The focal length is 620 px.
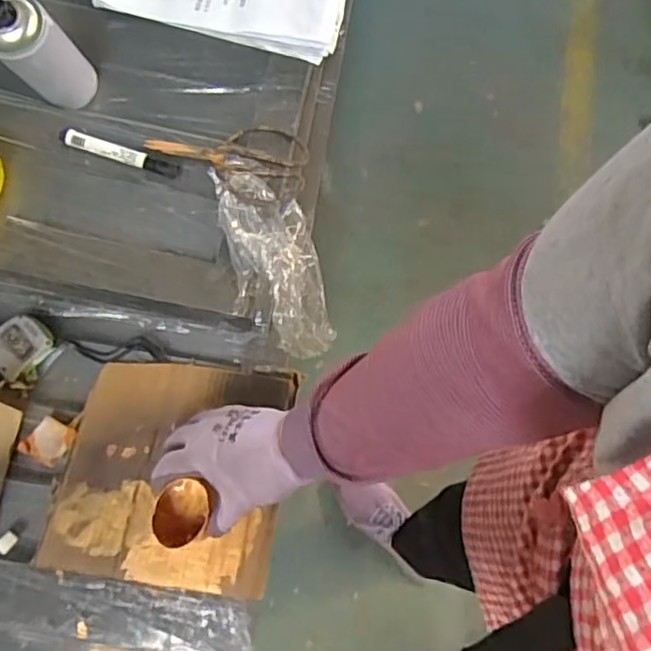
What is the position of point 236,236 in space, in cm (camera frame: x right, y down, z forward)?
(-9.3, -9.4, 63.7)

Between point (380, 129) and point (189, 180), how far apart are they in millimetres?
983

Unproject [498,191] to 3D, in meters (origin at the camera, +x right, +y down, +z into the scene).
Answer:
(0.449, -0.353, 1.576)

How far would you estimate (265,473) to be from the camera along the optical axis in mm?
548

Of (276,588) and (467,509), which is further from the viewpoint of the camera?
(276,588)

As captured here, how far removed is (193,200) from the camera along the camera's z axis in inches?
26.04

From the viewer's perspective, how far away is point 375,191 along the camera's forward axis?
1473mm

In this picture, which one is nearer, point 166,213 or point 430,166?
point 166,213

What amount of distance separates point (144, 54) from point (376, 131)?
90.8 cm

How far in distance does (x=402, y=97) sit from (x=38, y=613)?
138.2 centimetres

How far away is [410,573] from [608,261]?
1.094 meters

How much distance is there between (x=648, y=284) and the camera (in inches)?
8.91

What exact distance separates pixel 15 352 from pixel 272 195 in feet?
1.067

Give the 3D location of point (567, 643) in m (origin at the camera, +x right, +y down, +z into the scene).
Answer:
(0.158, 0.204, 0.439)

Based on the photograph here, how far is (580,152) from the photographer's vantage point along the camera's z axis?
5.469ft

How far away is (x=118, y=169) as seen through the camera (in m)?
0.663

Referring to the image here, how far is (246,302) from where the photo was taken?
62.9 cm

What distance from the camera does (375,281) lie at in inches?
57.06

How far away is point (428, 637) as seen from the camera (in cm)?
123.0

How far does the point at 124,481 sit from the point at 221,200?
30.9 cm

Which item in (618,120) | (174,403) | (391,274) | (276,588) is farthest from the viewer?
(618,120)

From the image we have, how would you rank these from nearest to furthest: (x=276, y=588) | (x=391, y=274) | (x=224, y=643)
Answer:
(x=224, y=643) < (x=276, y=588) < (x=391, y=274)
